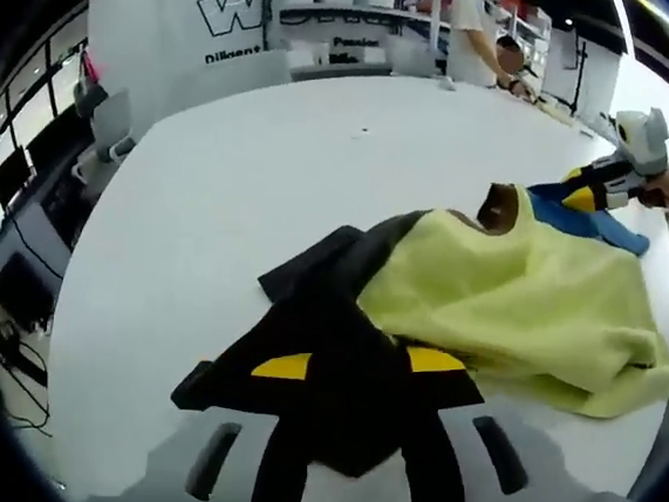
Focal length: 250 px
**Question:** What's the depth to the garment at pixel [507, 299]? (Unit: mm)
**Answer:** Depth: 110 millimeters.

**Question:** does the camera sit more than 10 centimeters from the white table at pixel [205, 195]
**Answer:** Yes

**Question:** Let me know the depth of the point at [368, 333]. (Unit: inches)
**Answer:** 4 inches or so.

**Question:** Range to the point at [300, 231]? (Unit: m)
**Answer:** 0.21 meters.

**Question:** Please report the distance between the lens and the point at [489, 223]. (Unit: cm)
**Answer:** The camera is 19 centimeters from the point at [489, 223].

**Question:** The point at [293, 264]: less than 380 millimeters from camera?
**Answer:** Yes

